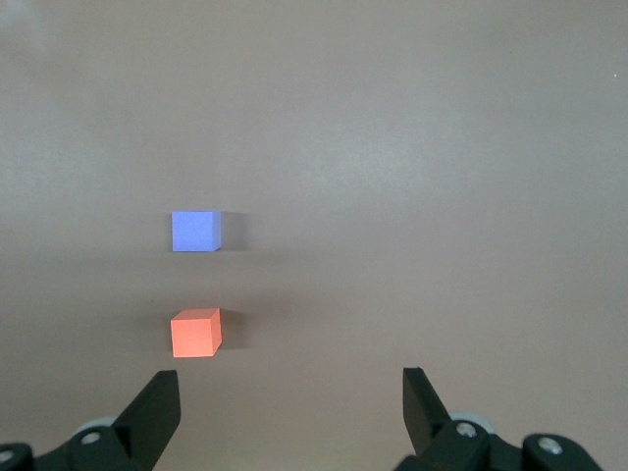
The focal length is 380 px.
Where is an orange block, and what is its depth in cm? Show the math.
Location: (197, 336)
Edges: (195, 309), (197, 356)
Size in the image = √((197 − 195)² + (356 − 309)²) = 47 px
Actual size ≈ 7.5 cm
Distance from the camera = focal length × actual size / size in the image = 380 × 7.5 / 47 = 60.6 cm
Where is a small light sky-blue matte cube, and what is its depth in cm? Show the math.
Location: (194, 228)
Edges: (196, 211), (196, 251)
Size in the image = 251 − 211 = 40 px
Actual size ≈ 6.0 cm
Distance from the camera = focal length × actual size / size in the image = 380 × 6.0 / 40 = 57.0 cm
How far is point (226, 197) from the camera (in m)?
0.620
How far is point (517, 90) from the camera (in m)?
0.608
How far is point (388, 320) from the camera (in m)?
0.648
